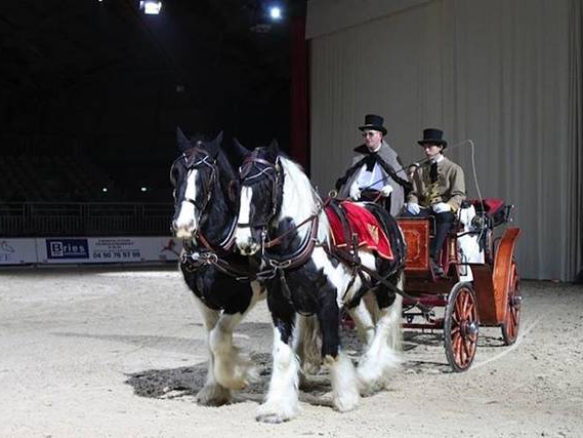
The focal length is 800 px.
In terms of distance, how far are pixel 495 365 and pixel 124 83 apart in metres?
21.4

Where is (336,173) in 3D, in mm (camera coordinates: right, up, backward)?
(1125, 1125, -20062)

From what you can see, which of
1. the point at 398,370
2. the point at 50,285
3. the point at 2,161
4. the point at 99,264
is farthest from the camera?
the point at 2,161

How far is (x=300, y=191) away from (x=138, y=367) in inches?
105

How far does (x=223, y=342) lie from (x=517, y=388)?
2187mm

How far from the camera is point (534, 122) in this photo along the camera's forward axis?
15.5 m

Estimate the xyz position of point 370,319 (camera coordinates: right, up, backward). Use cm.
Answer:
(60, -76, -610)

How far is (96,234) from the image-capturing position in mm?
20510

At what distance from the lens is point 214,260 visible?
5072mm

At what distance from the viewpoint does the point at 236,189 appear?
16.7 feet

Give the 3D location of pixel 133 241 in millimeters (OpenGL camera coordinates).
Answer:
(-4003, -572, -20494)

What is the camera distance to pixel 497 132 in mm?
16212

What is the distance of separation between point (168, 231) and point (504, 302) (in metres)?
14.9

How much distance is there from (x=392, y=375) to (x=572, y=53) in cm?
1065

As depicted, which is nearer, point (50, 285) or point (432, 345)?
point (432, 345)

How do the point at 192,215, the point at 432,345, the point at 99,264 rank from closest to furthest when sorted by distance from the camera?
the point at 192,215
the point at 432,345
the point at 99,264

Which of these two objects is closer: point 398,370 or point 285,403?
point 285,403

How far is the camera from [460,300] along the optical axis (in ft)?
21.4

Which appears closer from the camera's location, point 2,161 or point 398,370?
point 398,370

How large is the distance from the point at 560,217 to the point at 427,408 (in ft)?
34.7

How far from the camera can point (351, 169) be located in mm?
6450

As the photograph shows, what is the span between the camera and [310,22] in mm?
20370

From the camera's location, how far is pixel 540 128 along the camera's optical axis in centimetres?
1535
